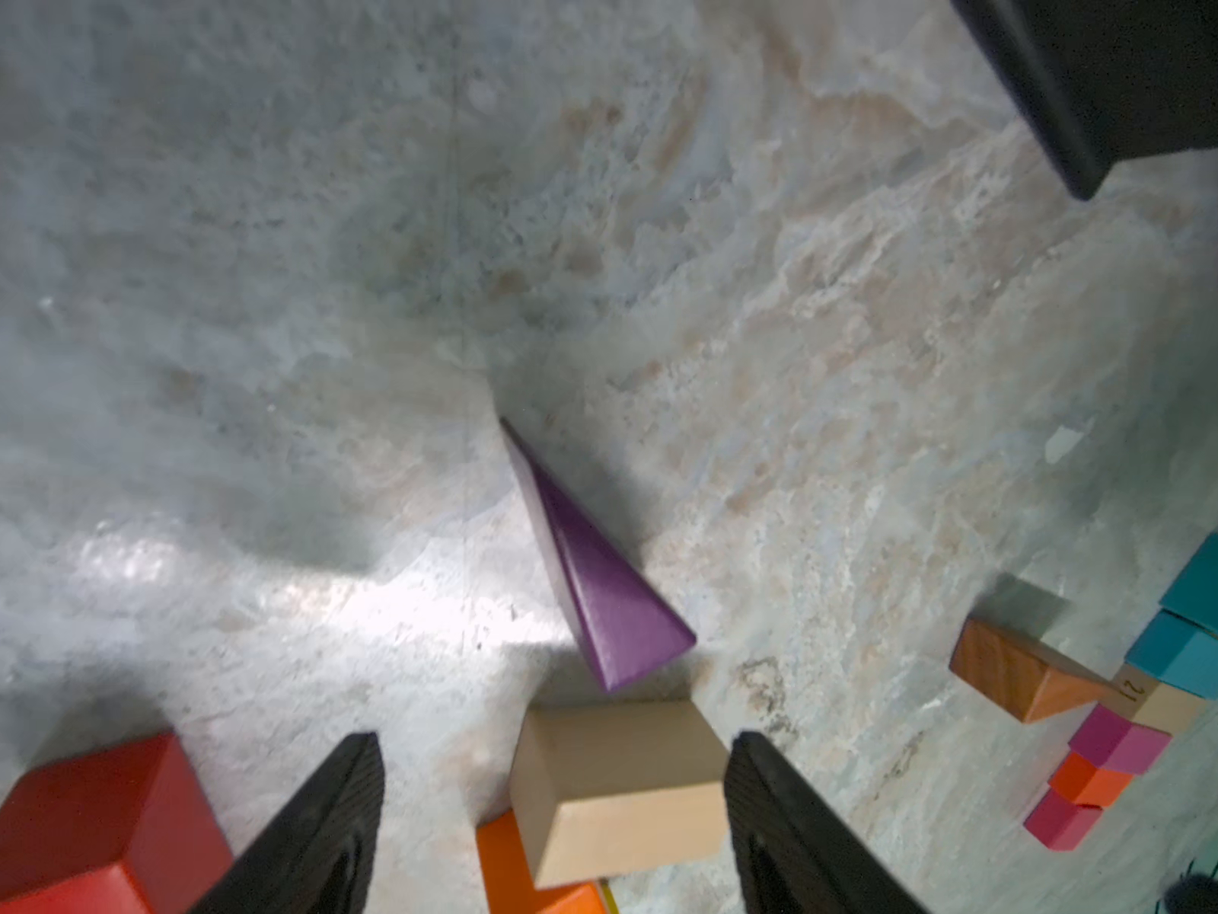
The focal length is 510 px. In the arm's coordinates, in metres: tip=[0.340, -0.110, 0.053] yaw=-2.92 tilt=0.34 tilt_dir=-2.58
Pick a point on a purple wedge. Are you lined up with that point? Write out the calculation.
Purple wedge: pixel (607, 608)
Going straight down, the gripper lands at: (497, 613)
Error right in the image ~ 0.018 m
Error up in the image ~ 0.016 m
Image right, in the arm's axes = (cos(yaw), sin(yaw)) = (cos(-2.92), sin(-2.92)) = (-0.976, -0.220)
Image up, in the arm's axes = (-sin(yaw), cos(yaw)) = (0.220, -0.976)
Move = error right * image right + error up * image up = 0.018 * (-0.976, -0.220) + 0.016 * (0.220, -0.976) = (-0.014, -0.020) m
Target = tip + move = (0.340, -0.110) + (-0.014, -0.020) = (0.326, -0.130) m
Distance to move = sqrt((-0.014)**2 + (-0.020)**2) = 0.024 m
Lined up (within 0.02 m)? 0.024 >= 0.02, so no
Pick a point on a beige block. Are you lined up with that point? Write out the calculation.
Beige block: pixel (620, 791)
Going straight down, the gripper lands at: (497, 613)
Error right in the image ~ 0.024 m
Error up in the image ~ -0.037 m
Image right, in the arm's axes = (cos(yaw), sin(yaw)) = (cos(-2.92), sin(-2.92)) = (-0.976, -0.220)
Image up, in the arm's axes = (-sin(yaw), cos(yaw)) = (0.220, -0.976)
Move = error right * image right + error up * image up = 0.024 * (-0.976, -0.220) + (-0.037) * (0.220, -0.976) = (-0.032, 0.031) m
Target = tip + move = (0.340, -0.110) + (-0.032, 0.031) = (0.308, -0.079) m
Distance to move = sqrt((-0.032)**2 + 0.031**2) = 0.045 m
Lined up (within 0.02 m)? 0.045 >= 0.02, so no
